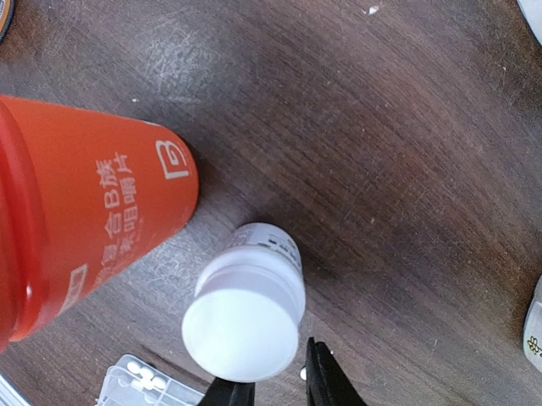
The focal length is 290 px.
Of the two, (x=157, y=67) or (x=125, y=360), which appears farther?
(x=125, y=360)

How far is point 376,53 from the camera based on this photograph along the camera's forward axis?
105 mm

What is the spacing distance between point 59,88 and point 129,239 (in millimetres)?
116

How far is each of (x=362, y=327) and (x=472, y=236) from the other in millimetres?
68

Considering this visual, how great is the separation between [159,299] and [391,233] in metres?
0.112

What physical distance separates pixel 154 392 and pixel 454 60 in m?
0.235

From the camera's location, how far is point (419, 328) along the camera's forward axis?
12.2cm

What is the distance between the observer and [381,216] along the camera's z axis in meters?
0.115

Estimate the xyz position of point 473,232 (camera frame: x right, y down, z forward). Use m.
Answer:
(0.094, 0.015, 0.113)

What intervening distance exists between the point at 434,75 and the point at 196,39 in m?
0.106

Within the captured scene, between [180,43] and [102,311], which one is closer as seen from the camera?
[180,43]

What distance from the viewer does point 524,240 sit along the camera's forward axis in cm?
11.2

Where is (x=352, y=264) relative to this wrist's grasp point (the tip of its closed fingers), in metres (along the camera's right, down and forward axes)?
(0.032, -0.027, 0.027)

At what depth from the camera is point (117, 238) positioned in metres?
0.059

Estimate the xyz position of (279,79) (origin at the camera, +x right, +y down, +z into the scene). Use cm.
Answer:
(0.2, -4.9, 10.9)

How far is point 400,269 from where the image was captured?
0.118m

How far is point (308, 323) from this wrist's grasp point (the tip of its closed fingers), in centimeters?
3.5

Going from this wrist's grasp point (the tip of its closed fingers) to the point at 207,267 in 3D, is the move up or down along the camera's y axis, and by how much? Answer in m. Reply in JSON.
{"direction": "up", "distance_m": 0.035}

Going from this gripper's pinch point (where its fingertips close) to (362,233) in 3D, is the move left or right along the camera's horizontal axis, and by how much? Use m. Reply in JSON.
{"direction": "right", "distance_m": 0.035}

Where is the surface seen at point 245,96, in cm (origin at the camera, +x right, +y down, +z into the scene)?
(-1.2, -4.2, 11.1)

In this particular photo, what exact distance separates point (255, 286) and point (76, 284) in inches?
1.55

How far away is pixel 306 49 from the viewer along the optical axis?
0.351 ft

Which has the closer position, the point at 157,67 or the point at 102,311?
the point at 157,67

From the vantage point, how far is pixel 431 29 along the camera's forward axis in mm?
101

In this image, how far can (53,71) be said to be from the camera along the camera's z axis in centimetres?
11.4
